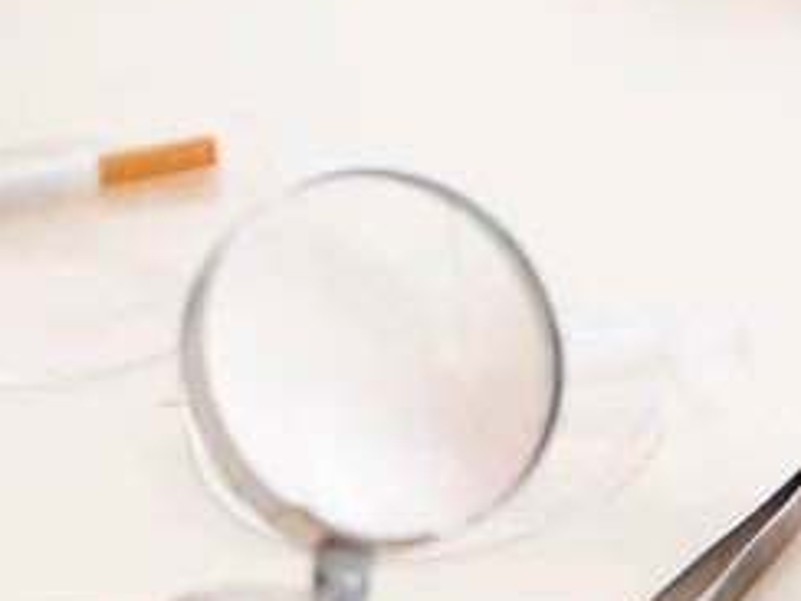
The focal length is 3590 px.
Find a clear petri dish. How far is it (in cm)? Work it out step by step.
Pixel: (582, 428)
Endpoints: (267, 533), (674, 362)
Size in the image = √((674 - 267)² + (533 - 362)²) = 441 px
Actual size ≈ 8.9 cm
Depth = focal length × actual size / size in the image = 3590 × 8.9 / 441 = 72.5 cm
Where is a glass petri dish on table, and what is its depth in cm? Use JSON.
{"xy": [34, 267], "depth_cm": 75.2}
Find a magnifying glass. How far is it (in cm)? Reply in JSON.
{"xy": [372, 372], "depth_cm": 53.4}
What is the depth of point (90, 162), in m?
0.769
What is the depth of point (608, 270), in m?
0.762
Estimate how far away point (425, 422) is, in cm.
52.8
